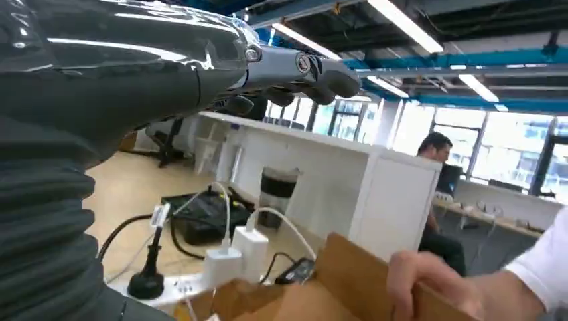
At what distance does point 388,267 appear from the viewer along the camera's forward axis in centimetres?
25.3

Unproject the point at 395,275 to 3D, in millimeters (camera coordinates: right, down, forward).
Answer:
(86, 91, 230)

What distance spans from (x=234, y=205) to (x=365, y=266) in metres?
0.390

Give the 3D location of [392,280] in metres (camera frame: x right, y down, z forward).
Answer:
(0.083, 0.095, 0.229)

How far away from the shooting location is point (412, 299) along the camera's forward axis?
0.742ft

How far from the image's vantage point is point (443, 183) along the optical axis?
250.4cm

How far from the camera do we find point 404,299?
22.1cm

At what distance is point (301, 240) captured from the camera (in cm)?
65.9

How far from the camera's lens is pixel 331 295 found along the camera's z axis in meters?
0.299

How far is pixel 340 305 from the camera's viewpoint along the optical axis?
0.288 metres

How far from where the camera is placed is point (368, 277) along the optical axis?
269mm

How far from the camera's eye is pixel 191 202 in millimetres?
605

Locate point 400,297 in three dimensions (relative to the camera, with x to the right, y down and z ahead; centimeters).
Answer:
(8.7, 10.6, 22.2)
